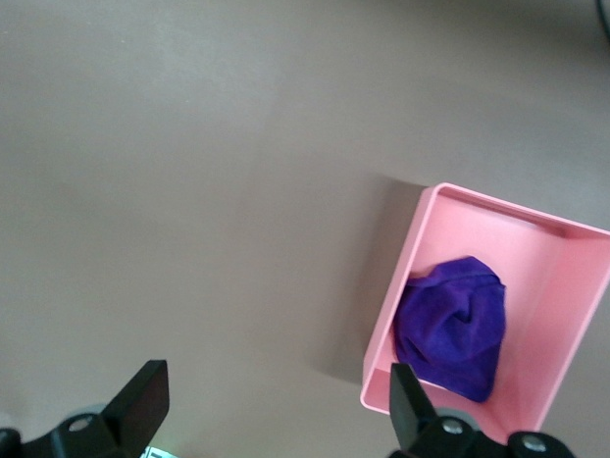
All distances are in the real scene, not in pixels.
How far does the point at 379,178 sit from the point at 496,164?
0.171 m

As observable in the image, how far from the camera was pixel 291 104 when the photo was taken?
0.558 meters

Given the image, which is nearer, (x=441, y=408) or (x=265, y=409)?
(x=441, y=408)

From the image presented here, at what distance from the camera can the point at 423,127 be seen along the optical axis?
548 millimetres

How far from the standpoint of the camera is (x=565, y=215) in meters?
0.551

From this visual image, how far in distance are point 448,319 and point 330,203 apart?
24.2cm

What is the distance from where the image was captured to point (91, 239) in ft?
2.037

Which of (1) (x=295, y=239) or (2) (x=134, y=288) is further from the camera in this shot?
(2) (x=134, y=288)

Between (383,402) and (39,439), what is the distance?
50.2 cm

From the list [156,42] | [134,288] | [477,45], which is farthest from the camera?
[134,288]

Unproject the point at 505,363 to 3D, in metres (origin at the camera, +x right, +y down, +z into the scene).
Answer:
(0.320, 0.215, 0.596)

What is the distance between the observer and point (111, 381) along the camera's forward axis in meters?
0.662

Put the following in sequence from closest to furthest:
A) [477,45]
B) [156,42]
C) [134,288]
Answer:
[477,45]
[156,42]
[134,288]

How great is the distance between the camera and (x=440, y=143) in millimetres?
550

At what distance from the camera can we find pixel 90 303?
640 millimetres

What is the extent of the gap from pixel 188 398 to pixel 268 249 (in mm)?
305

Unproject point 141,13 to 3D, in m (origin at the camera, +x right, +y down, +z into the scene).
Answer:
(-0.239, -0.316, 0.557)

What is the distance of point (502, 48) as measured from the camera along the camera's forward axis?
522 mm

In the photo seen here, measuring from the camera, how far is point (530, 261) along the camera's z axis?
566 mm

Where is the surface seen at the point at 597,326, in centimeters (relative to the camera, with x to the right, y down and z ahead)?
(45.1, 15.0, 57.3)

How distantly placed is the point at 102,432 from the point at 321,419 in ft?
1.977

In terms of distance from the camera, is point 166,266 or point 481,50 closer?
point 481,50

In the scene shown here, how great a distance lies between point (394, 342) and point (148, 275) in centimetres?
41.4
